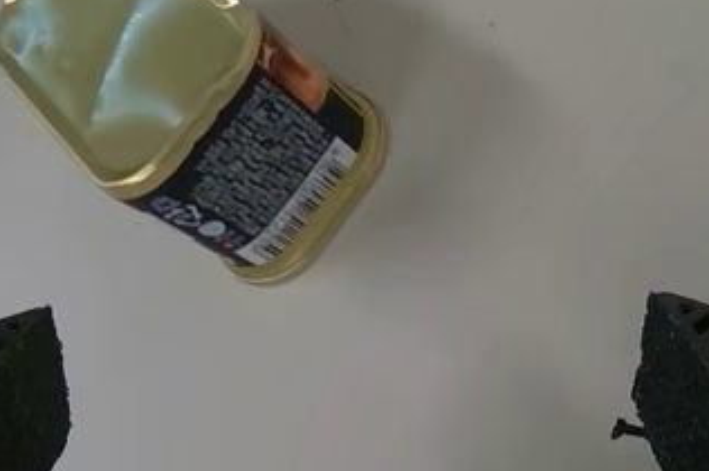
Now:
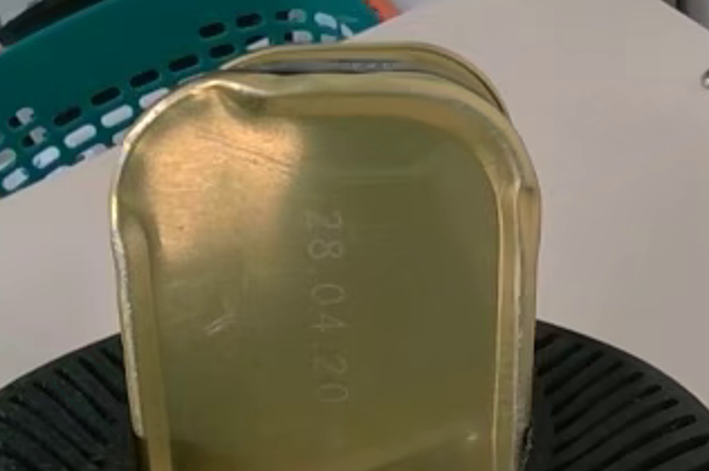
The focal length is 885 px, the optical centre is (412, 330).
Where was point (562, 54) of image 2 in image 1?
out of view
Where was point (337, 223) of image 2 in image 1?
moved
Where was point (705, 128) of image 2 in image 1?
out of view
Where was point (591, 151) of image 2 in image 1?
out of view
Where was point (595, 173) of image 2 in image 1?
out of view
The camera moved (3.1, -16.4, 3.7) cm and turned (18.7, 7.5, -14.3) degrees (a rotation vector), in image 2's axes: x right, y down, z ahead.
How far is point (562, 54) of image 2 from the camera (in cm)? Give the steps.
Same point in image 1: out of view, so can't triangulate
Depth by eye ≈ 40.9 cm
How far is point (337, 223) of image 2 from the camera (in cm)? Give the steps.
Same point in image 1: it moved, so can't triangulate
Depth by eye ≈ 9.1 cm
